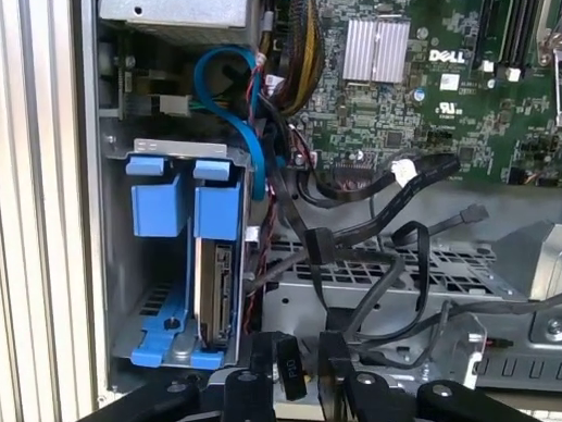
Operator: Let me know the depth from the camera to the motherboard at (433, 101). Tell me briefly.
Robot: Estimated at 0.330 metres.
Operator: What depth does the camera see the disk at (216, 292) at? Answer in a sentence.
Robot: It's about 0.226 metres away.
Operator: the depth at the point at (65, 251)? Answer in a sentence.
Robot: Its depth is about 0.379 metres.
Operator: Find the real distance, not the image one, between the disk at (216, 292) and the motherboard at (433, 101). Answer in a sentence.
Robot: It comes to 0.221 metres.
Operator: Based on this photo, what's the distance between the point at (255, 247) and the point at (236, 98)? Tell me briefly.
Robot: Somewhere around 0.095 metres.
